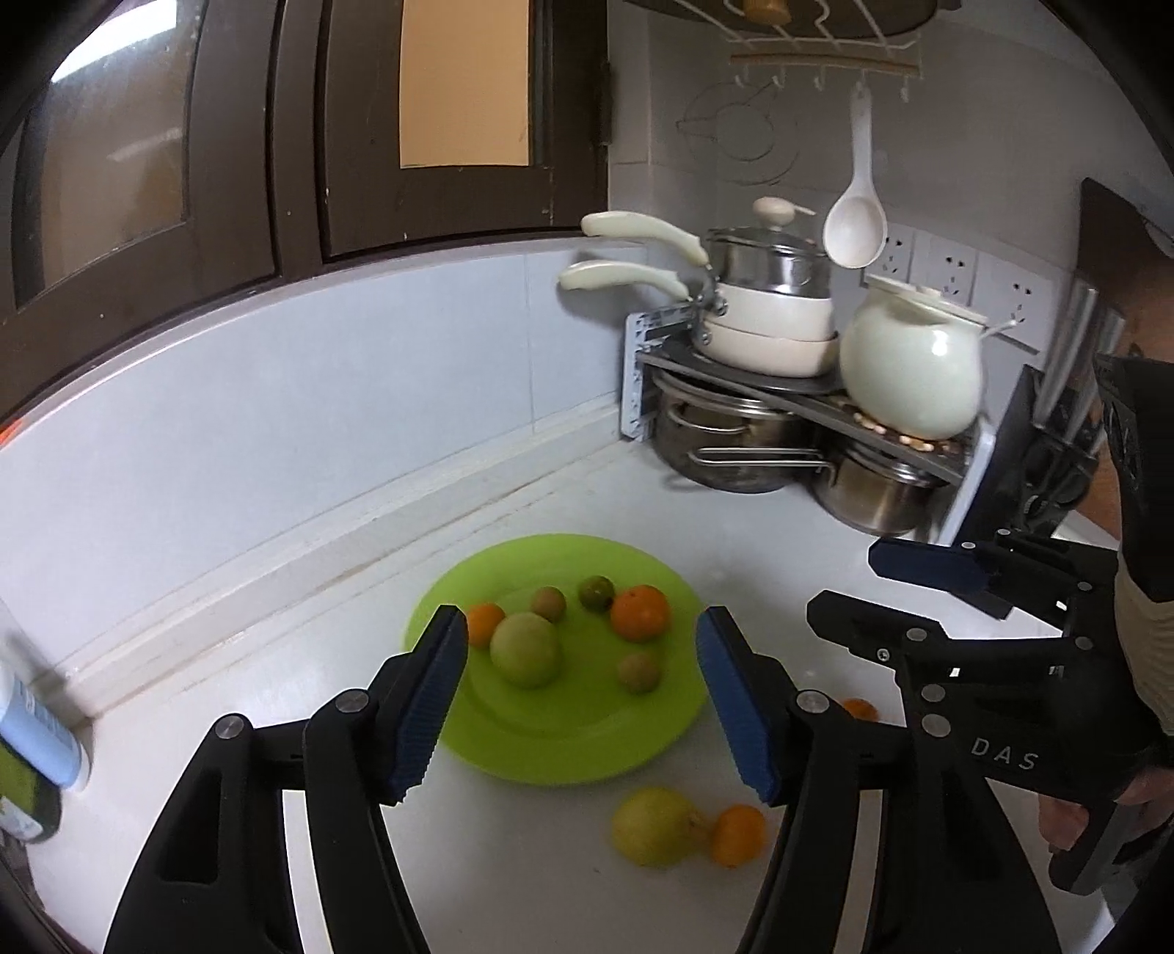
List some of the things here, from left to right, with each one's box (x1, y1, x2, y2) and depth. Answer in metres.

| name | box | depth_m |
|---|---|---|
| green plate | [405, 534, 706, 785] | 0.260 |
| orange fruit | [465, 603, 506, 649] | 0.302 |
| green round fruit | [489, 612, 562, 688] | 0.271 |
| green round fruit | [530, 586, 567, 623] | 0.324 |
| white saucepan | [558, 261, 838, 378] | 0.401 |
| green round fruit | [577, 576, 616, 613] | 0.330 |
| white saucepan | [581, 197, 834, 342] | 0.384 |
| orange fruit | [609, 585, 671, 643] | 0.302 |
| green round fruit | [611, 787, 708, 867] | 0.173 |
| green round fruit | [616, 650, 662, 694] | 0.275 |
| metal pot rack | [621, 306, 974, 487] | 0.505 |
| stainless steel pot | [652, 370, 828, 493] | 0.434 |
| stainless steel pot | [706, 227, 831, 299] | 0.374 |
| orange fruit | [710, 804, 767, 868] | 0.177 |
| stainless steel pot | [812, 440, 944, 536] | 0.396 |
| white ladle | [823, 82, 888, 269] | 0.338 |
| orange fruit | [842, 698, 880, 722] | 0.224 |

